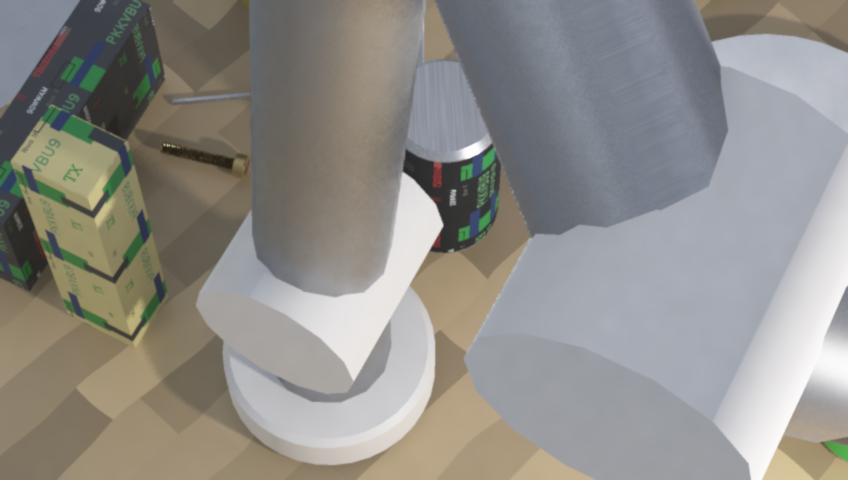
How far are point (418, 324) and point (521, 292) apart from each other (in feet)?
1.91

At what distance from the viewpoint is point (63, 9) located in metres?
2.29

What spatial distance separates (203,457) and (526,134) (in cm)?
62.3

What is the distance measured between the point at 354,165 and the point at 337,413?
11.29 inches

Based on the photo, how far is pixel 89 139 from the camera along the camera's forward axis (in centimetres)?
103.3

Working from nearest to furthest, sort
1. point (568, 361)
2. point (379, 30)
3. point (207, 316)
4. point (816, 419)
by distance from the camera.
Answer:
1. point (568, 361)
2. point (816, 419)
3. point (379, 30)
4. point (207, 316)

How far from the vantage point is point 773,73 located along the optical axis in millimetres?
1261

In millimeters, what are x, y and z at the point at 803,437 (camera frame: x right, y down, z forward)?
(119, 62, 636)

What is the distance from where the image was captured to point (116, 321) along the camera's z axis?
3.811 feet

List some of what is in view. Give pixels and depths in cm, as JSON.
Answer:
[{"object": "can", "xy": [452, 155], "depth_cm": 110.9}, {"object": "box", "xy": [92, 224], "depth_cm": 104.6}]

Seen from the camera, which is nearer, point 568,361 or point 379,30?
point 568,361

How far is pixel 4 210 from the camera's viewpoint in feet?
3.71

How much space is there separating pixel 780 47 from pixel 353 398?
359 millimetres

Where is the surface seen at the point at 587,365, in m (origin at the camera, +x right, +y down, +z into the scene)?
(0.045, 0.034, 0.557)

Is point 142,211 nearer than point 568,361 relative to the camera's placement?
No

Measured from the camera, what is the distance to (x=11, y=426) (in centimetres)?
116.6

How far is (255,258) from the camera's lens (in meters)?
1.01

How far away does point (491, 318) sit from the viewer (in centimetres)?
57.8
